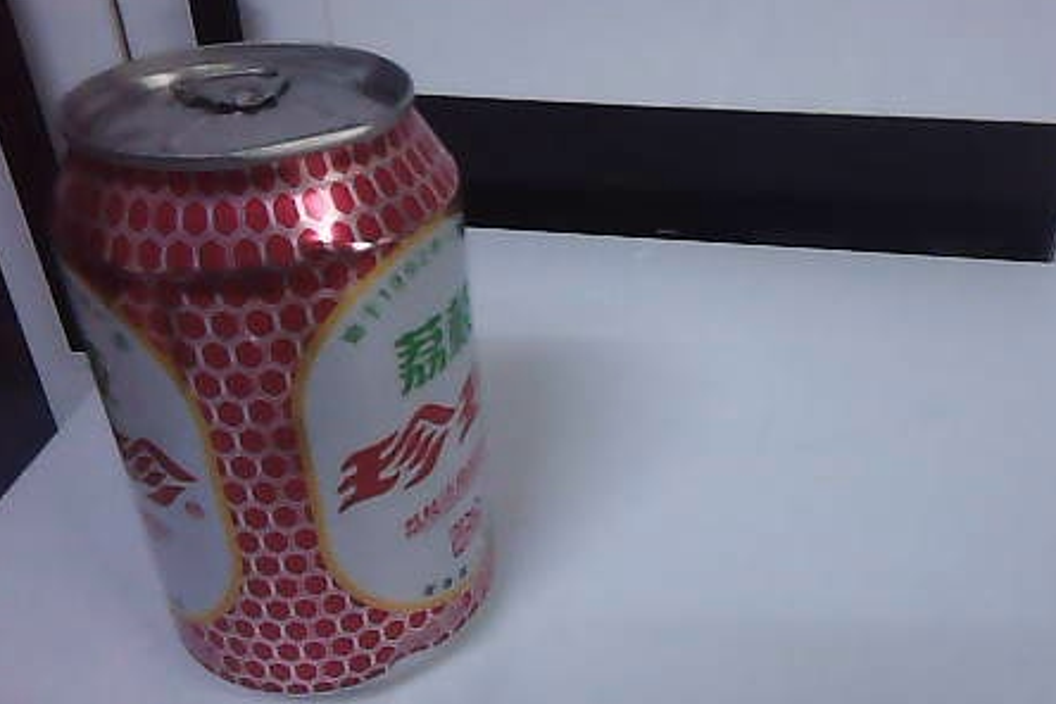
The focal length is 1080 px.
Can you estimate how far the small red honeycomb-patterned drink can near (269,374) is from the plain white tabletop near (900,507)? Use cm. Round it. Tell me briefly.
It's about 16 cm.
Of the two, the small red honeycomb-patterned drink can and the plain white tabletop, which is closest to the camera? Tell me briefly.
The small red honeycomb-patterned drink can.
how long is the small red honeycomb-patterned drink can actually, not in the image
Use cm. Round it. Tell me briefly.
close to 12 cm
